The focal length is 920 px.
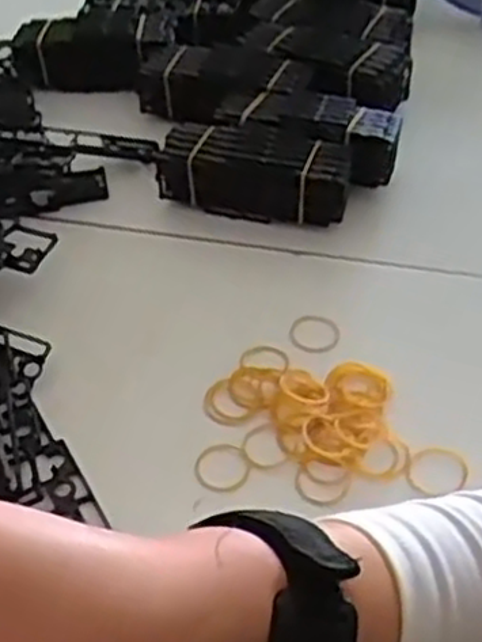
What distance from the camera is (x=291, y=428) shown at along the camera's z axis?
1.650ft

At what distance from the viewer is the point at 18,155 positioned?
653 millimetres

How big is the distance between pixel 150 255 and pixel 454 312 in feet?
0.680

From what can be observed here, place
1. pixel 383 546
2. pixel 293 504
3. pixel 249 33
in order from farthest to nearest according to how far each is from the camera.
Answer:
pixel 249 33 > pixel 293 504 > pixel 383 546

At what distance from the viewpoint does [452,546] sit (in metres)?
0.315

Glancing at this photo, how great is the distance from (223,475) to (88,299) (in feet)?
0.524

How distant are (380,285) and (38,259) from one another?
0.223m

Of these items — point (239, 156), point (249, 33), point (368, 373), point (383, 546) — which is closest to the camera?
point (383, 546)

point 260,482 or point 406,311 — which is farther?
point 406,311

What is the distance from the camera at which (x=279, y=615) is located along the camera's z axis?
0.816 ft

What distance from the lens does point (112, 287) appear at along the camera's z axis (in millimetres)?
587

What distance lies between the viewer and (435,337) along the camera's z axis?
641mm

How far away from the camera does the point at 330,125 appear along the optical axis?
25.32 inches

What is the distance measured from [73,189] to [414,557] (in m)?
0.434

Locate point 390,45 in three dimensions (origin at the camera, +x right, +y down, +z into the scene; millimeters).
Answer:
(112, -206, 731)

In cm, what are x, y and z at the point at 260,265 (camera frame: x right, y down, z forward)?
(1.2, -3.6, 62.4)

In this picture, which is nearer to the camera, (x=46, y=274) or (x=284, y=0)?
(x=46, y=274)

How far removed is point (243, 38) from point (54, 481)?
0.419 m

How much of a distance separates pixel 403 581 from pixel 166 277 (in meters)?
0.351

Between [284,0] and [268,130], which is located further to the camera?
[284,0]

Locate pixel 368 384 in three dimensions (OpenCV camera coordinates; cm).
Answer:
(7.3, 3.7, 52.6)

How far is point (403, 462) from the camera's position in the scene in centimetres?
48.6

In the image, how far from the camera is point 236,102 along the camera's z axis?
70.0 cm
